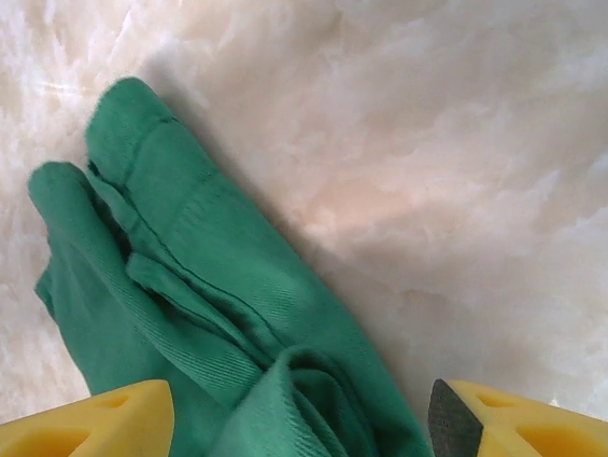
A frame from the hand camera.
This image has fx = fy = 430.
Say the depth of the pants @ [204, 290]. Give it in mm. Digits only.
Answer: 202
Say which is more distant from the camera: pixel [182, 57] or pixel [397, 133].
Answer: pixel [182, 57]
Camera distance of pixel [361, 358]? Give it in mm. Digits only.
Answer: 173
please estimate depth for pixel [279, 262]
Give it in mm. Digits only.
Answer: 187
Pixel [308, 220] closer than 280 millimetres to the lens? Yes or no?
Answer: yes
